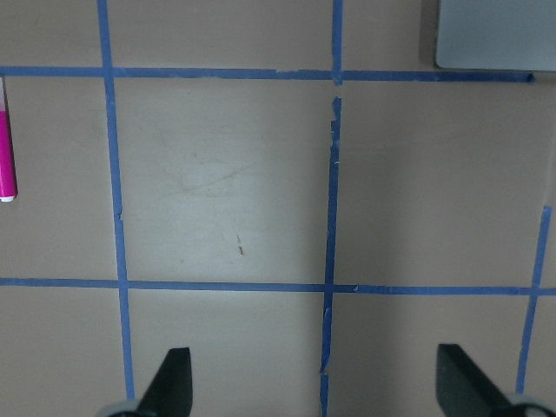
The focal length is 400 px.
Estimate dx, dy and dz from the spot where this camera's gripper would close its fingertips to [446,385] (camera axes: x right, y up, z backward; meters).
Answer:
(0.044, -0.002, 0.024)

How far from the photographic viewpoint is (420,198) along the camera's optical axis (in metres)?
0.399

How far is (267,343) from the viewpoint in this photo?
1.412 ft

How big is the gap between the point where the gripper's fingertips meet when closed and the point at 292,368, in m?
0.299

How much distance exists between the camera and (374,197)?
15.69 inches

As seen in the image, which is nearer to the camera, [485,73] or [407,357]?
[485,73]

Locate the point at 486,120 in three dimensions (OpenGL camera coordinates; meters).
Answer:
(0.196, 0.084, -0.383)

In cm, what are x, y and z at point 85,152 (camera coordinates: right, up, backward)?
(-19.1, 5.4, -39.0)

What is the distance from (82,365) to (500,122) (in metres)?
0.498

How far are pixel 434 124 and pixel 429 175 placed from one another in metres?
0.048

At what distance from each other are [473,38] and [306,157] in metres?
0.187

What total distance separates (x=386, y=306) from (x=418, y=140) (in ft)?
0.569

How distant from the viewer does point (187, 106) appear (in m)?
0.380

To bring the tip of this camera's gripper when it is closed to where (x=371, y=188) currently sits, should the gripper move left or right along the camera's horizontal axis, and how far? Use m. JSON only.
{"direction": "right", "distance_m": 0.077}

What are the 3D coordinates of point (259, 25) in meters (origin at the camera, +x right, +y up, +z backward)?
(-0.020, 0.166, -0.365)

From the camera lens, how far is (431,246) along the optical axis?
40.9 cm

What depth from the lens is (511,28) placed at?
0.366m

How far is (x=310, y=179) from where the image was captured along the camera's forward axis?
15.52 inches

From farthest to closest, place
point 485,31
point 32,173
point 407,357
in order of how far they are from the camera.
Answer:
1. point 407,357
2. point 32,173
3. point 485,31

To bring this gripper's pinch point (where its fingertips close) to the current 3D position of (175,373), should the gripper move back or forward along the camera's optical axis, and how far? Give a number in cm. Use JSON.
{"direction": "back", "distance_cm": 3.4}

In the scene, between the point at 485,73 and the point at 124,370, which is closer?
the point at 485,73

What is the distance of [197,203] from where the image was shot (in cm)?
39.9

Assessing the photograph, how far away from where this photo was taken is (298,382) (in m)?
0.439

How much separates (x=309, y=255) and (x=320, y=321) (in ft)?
0.244

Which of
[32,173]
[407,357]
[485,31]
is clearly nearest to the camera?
[485,31]

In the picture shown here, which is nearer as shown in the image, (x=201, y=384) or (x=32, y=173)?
(x=32, y=173)

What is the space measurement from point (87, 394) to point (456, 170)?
45.8 cm
